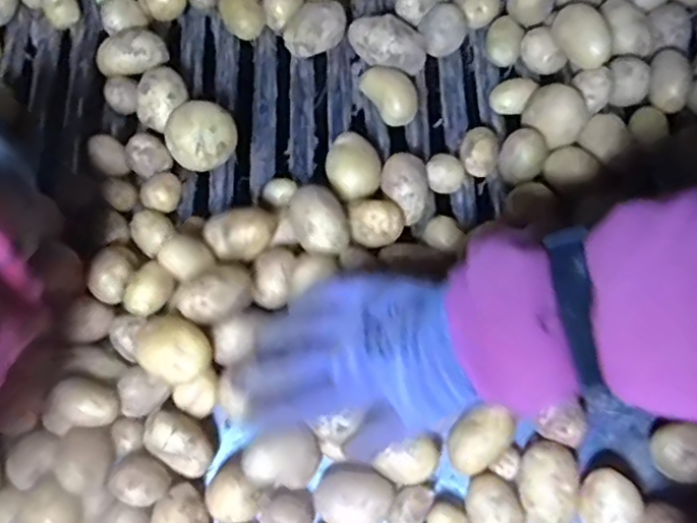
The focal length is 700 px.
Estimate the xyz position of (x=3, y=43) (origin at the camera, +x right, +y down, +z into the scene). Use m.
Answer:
(-0.292, -0.185, 0.592)

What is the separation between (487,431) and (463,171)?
0.644 ft

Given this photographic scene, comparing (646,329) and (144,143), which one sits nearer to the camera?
(646,329)

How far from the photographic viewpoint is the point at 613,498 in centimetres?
42.5

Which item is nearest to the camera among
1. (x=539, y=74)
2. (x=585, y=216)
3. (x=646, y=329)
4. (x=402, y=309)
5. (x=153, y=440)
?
(x=646, y=329)

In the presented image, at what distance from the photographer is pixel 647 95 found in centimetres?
53.6

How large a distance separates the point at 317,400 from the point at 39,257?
0.702 ft

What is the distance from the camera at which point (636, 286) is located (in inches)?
12.20

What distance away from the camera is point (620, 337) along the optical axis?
0.318 meters

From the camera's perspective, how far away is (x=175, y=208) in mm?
517

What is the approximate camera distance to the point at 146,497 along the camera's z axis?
42.2 centimetres

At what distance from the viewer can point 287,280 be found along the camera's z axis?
0.469m

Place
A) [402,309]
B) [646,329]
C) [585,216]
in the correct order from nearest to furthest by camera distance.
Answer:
[646,329]
[402,309]
[585,216]

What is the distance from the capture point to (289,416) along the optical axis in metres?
0.411

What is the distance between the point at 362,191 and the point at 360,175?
0.040 ft

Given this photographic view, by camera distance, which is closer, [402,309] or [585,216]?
[402,309]

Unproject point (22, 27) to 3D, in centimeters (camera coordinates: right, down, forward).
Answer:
(-28.4, -20.4, 61.0)

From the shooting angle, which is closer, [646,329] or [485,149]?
[646,329]

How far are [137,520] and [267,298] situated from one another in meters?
0.160

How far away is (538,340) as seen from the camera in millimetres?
323

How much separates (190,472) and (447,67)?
370 millimetres

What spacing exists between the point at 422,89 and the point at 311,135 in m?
0.100

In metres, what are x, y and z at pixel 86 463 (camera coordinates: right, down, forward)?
(-0.163, 0.126, 0.436)
